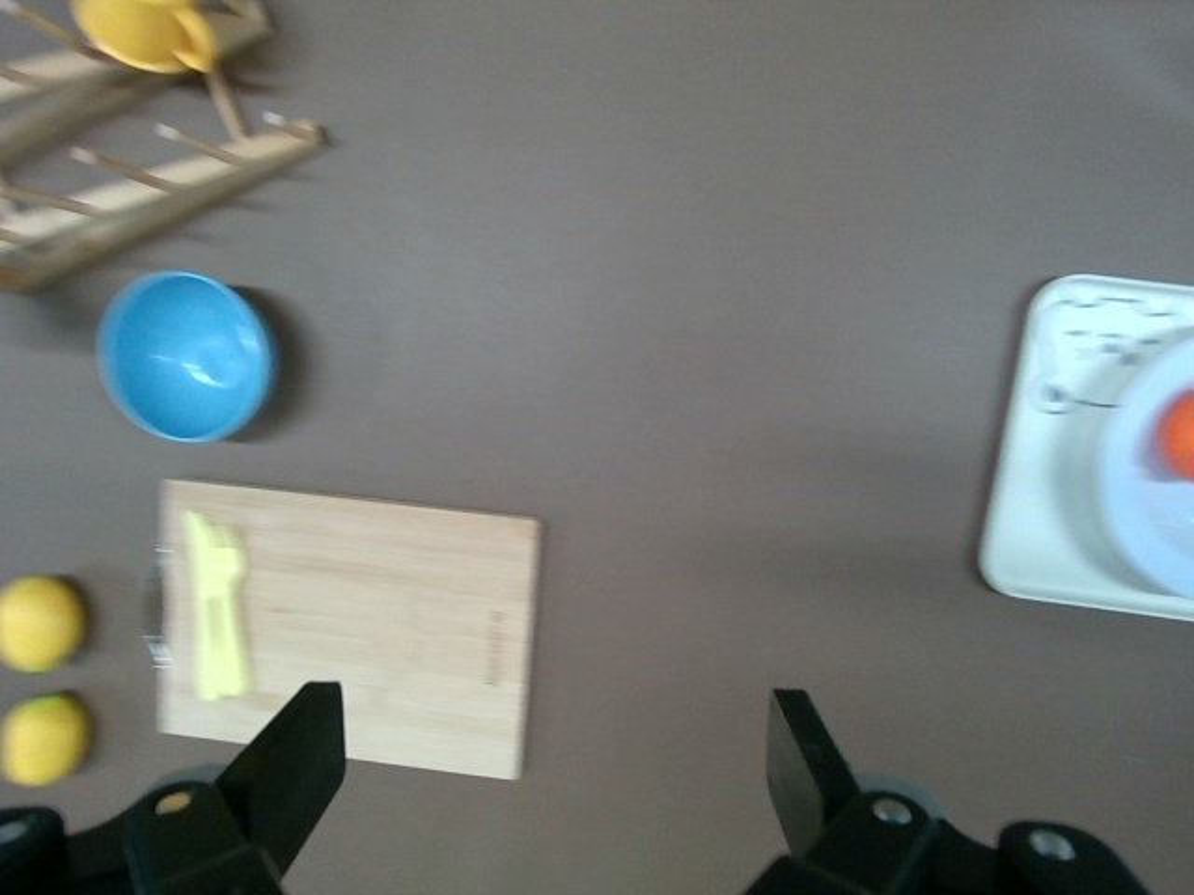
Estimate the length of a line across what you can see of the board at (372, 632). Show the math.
Real size ~ 33.9 cm
Opposite edges: (160, 609), (531, 650)
Size in the image = sqrt((531 - 160)**2 + (650 - 609)**2) = 373 px
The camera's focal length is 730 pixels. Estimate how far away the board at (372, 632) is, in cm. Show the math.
Depth = focal length * real size / size in the image = 730 * 33.9 / 373 = 66.3 cm
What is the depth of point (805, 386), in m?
0.600
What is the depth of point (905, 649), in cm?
62.3
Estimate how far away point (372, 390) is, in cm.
62.1
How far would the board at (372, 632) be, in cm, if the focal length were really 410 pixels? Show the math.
Depth = focal length * real size / size in the image = 410 * 33.9 / 373 = 37.3 cm
